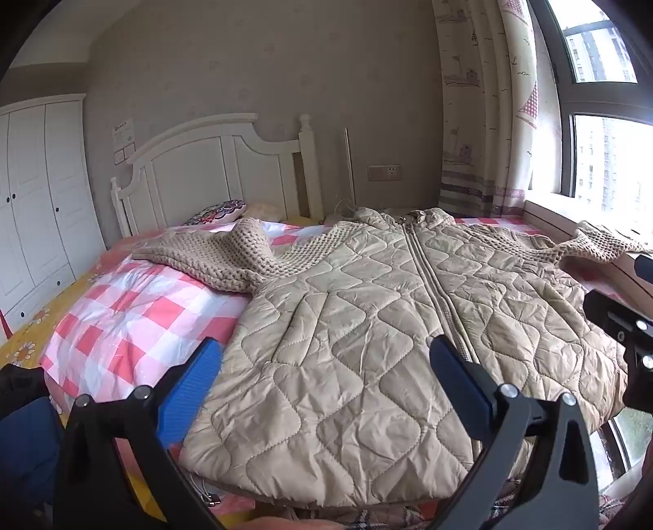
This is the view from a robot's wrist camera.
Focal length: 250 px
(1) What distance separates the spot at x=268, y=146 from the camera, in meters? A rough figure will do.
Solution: 1.30 m
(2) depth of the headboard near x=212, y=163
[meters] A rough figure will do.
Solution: 1.35 m
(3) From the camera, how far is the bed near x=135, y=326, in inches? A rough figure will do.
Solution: 13 in
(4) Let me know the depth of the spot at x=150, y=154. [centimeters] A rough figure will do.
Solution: 132 cm
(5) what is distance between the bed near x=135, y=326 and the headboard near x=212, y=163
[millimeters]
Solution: 1325 mm
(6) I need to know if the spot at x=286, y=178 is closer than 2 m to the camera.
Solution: yep
